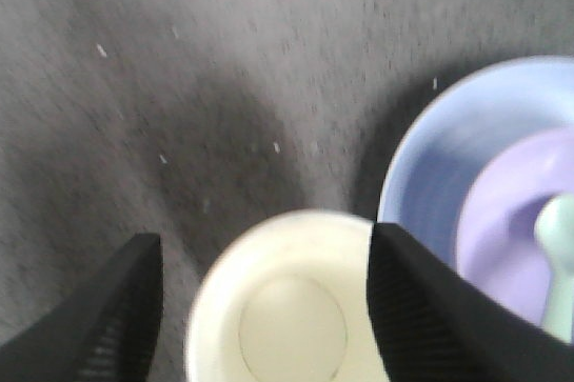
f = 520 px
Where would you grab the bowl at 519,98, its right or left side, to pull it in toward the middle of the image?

left

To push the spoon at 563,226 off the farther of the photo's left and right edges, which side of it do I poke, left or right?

right

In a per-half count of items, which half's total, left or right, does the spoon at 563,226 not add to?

left

